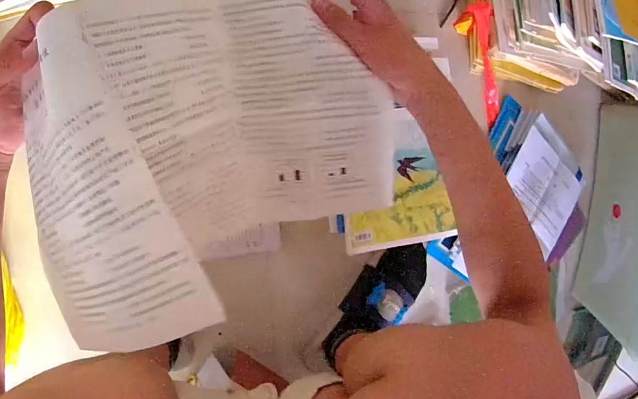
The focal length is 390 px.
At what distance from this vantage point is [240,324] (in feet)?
1.998

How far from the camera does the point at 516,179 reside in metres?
0.623

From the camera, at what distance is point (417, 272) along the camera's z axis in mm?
626

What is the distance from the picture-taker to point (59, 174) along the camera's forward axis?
0.222m

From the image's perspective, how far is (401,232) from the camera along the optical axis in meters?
0.555

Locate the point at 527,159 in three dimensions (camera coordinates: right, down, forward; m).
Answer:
(0.379, -0.077, 0.621)

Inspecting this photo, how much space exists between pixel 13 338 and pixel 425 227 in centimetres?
71.9

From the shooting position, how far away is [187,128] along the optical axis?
0.278m

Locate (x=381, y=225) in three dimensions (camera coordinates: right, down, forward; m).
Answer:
(0.089, 0.035, 0.544)

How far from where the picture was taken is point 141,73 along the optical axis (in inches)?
9.52

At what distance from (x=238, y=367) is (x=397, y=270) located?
1.063 ft

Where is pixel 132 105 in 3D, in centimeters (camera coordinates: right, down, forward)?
(-12.1, -6.5, 23.0)

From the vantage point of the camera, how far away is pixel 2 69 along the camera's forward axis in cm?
19.7

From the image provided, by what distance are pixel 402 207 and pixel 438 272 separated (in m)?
0.185

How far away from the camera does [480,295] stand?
1.309 ft
